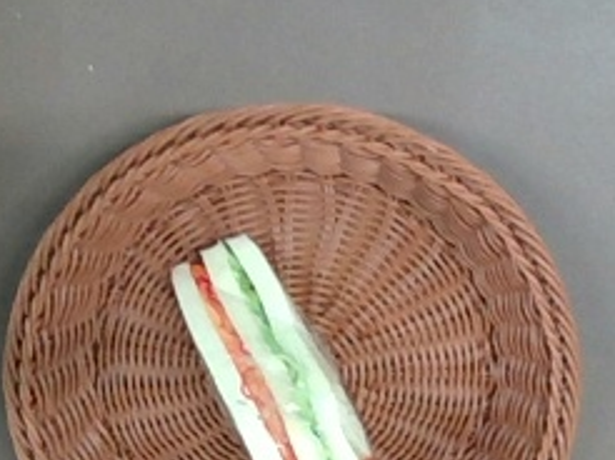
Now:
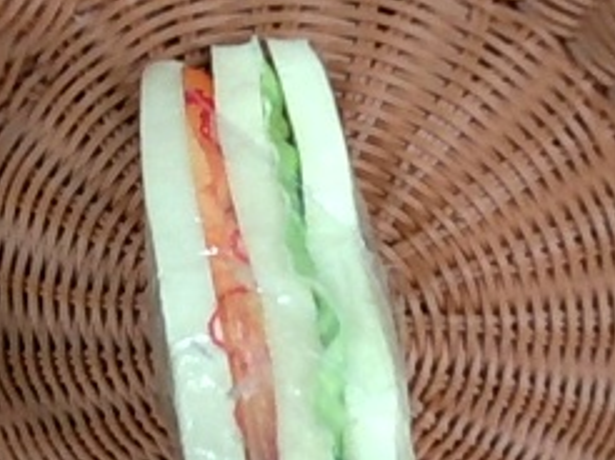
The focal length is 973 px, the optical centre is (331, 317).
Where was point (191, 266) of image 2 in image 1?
[225, 364]
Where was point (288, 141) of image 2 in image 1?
[251, 288]
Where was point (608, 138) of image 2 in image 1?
[416, 222]
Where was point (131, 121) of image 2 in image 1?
[171, 293]
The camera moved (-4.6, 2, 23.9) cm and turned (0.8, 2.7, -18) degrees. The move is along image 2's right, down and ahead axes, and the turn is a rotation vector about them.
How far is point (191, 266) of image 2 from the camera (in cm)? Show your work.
Match in image 1: (225, 364)
Lens distortion: small
Corrected for the turn = (225, 364) rotated by (-0.8, -2.7, 18) degrees = (167, 335)
Disparity in y = 335 - 266 = 69 px
Pixels from centre = 335 - 317 = 18 px
Depth = (focal length * move down - pixels from centre * move ahead) / disparity = (973 * 2 - 18 * 23.9) / 69 = (1946 - 430.2) / 69 = 1515.8 / 69 = 22.0 cm
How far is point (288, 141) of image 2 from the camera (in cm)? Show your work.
Match in image 1: (251, 288)
Lens distortion: small
Corrected for the turn = (251, 288) rotated by (-0.8, -2.7, 18) degrees = (216, 271)
Disparity in y = 271 - 141 = 130 px
Pixels from centre = 271 - 317 = -46 px
Depth = (focal length * move down - pixels from centre * move ahead) / disparity = (973 * 2 - (-46) * 23.9) / 130 = (1946 - (-1099.4)) / 130 = 3045.4 / 130 = 23.4 cm
